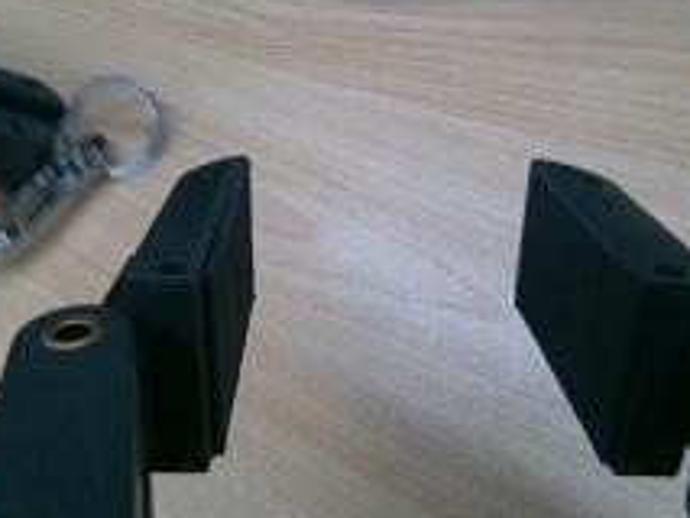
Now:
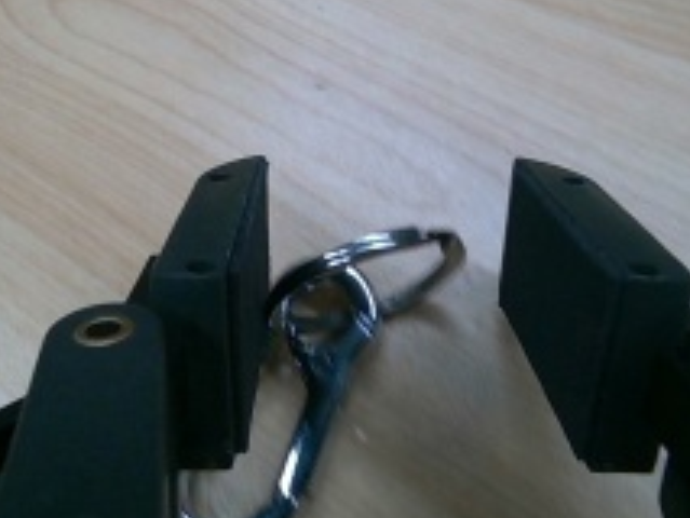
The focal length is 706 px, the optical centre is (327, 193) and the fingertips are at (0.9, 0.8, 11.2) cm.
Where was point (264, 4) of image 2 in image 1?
[199, 111]
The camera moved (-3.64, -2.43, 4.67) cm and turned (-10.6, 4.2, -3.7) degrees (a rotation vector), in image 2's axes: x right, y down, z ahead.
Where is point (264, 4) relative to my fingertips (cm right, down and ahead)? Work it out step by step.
In image 1: (199, 111)
Lens distortion: small
Without the rotation = (199, 111) rotated by (10.6, -4.2, 3.7) degrees = (148, -39)
Disparity in x = 148 − 264 = -116 px
Pixels from centre = 148 − 327 = -179 px
Depth = (focal length × move right − pixels from centre × move ahead) ÷ disparity = (706 × (-3.64) − (-179) × 4.67) ÷ (-116) = (-2569.84 − (-835.93)) ÷ (-116) = -1733.91 ÷ (-116) = 14.9 cm
Right of the camera = (x − centre x) × depth ÷ focal length = (264 − 327) × 14.9 ÷ 706 = -1.3 cm
Down from the camera = (y − centre y) × depth ÷ focal length = (4 − 193) × 14.9 ÷ 706 = -4.0 cm
Offset = (right, down, depth) − fingertips = (-1.3, -4.0, 14.9) − (0.9, 0.8, 11.2) = (-2.2, -4.8, 3.7) cm
If I closed now, would that point be between the fingertips? no
